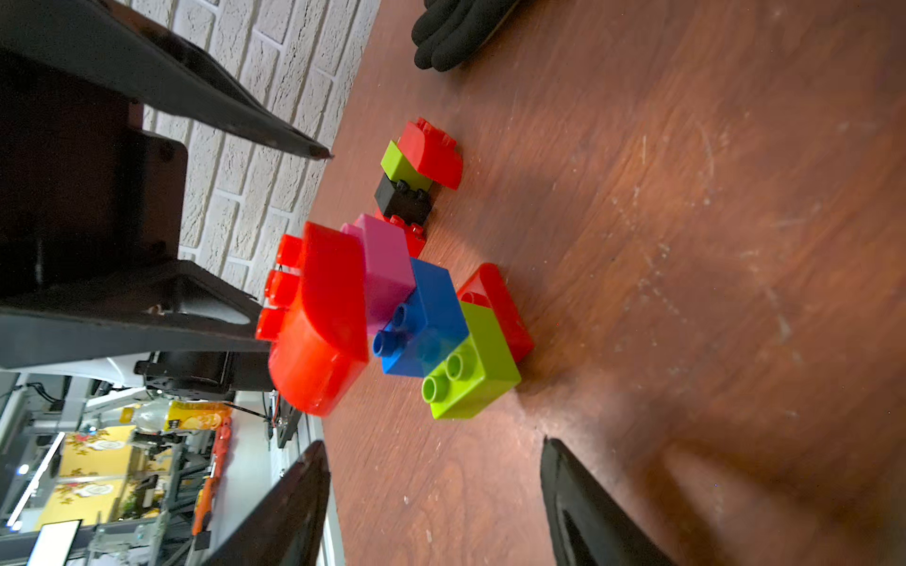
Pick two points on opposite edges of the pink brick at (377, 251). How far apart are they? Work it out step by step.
Real span ≈ 3.6 cm
Endpoints: (368, 215), (394, 314)
Apparent span = √((394 - 368)² + (314 - 215)²) = 102 px
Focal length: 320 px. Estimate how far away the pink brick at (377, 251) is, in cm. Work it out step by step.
Depth = focal length · real span / apparent span = 320 · 3.6 / 102 = 11.3 cm
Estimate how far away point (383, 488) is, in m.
0.202
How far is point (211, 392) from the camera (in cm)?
40.2
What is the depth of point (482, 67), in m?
0.206
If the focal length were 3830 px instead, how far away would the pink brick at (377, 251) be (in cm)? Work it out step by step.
Depth = focal length · real span / apparent span = 3830 · 3.6 / 102 = 135.2 cm
